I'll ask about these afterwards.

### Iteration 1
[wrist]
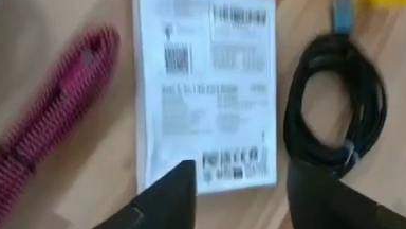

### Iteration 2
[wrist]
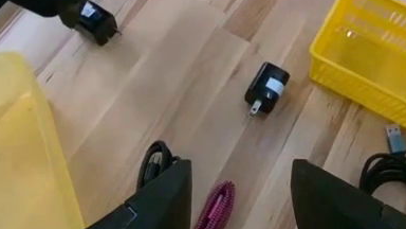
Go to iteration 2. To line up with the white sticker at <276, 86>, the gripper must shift right.

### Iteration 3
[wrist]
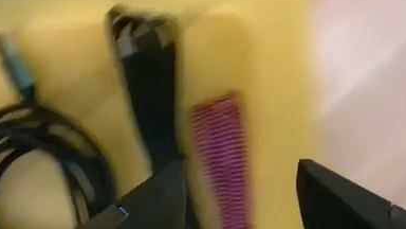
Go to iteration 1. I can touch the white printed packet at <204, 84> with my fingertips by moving 1.8 centimeters left, 0.5 centimeters up and 10.1 centimeters forward.
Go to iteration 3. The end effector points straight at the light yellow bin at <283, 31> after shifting 2.7 centimeters right and 3.6 centimeters up.
